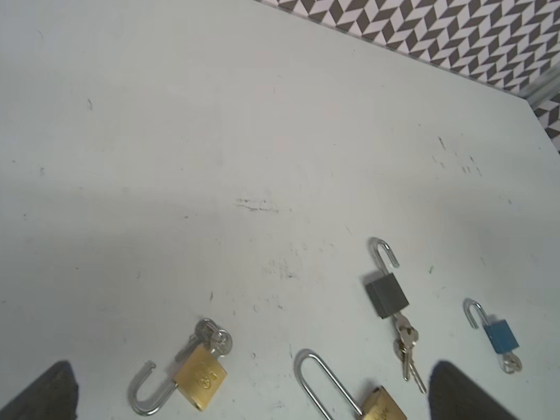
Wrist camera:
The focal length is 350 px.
Sliding a ruler held flat across the picture from its bottom edge upward, which of the small brass padlock at (200, 376) or the black padlock at (386, 295) does the ruler reach first?
Options: the black padlock | the small brass padlock
the small brass padlock
If a detector's box slid from the black padlock at (386, 295) onto the small brass padlock at (200, 376) by mistake, did it slide right or left?
Options: right | left
left
Which sits closer to the frame's right border: the small brass padlock at (200, 376) or the black padlock at (386, 295)?
Options: the black padlock | the small brass padlock
the black padlock
